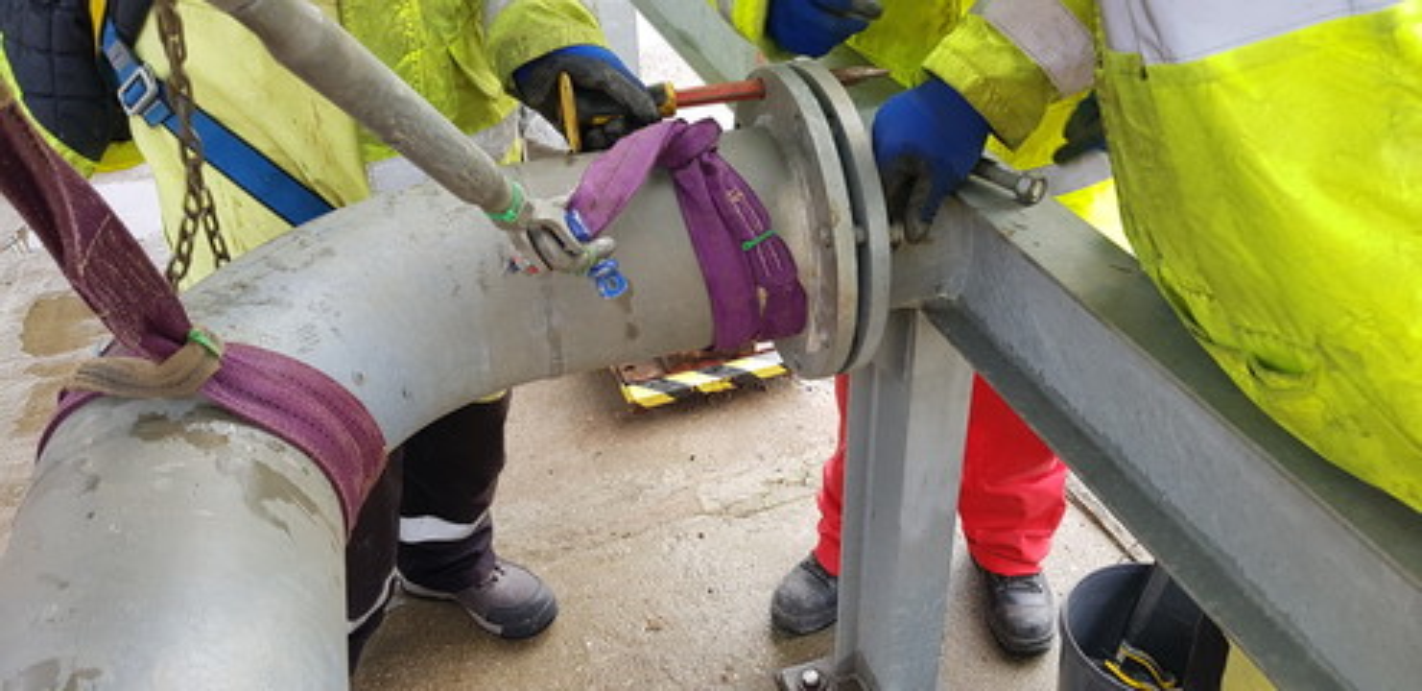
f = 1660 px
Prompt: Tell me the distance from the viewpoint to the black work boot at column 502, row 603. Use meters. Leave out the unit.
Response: 2.83

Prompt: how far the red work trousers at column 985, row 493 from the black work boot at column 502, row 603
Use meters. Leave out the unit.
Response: 0.84

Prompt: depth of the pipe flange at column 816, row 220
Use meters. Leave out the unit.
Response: 1.82

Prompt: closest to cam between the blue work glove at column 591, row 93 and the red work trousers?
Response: blue work glove

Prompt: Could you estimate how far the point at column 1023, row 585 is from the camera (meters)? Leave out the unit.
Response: 2.85

